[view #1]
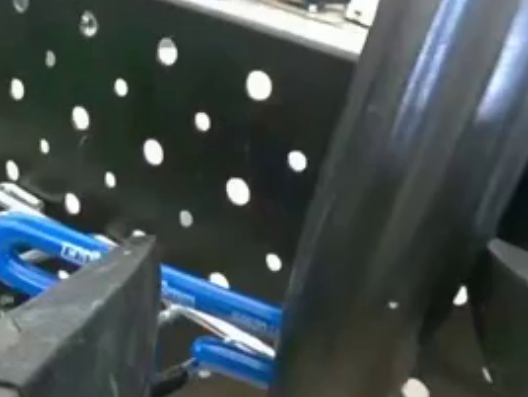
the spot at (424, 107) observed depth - 3.5 inches.
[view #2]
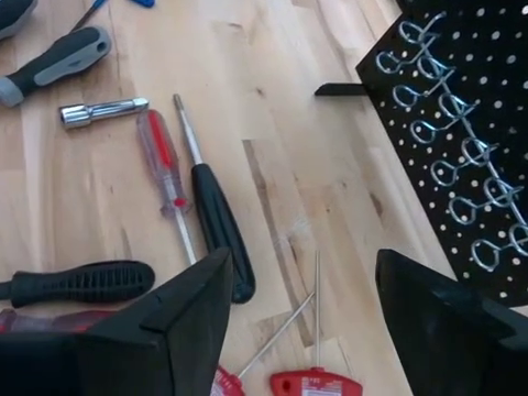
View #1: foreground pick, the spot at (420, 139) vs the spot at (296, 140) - The spot at (420, 139).
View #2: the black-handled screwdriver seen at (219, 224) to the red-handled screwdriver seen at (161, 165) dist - 2.6 inches.
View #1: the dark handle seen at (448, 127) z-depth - 3.5 inches.
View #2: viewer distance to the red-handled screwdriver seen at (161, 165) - 11.1 inches.
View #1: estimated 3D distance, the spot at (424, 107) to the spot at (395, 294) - 1.1 inches.
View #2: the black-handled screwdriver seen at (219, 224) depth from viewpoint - 10.8 inches.
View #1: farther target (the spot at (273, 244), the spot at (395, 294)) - The spot at (273, 244).
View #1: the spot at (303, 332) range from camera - 4.2 inches.
